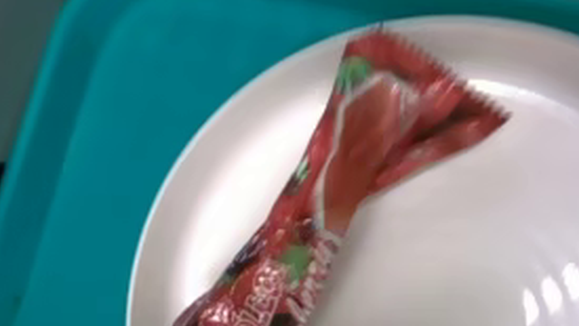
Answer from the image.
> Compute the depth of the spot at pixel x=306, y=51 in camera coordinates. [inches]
~8.7 inches
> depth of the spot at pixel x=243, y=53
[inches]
~9.9 inches
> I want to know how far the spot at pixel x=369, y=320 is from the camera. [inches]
~8.7 inches
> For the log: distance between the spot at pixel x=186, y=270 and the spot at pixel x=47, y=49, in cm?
~10.3 centimetres
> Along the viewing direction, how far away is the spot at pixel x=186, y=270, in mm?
~231 millimetres
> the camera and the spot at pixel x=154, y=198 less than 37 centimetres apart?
Yes
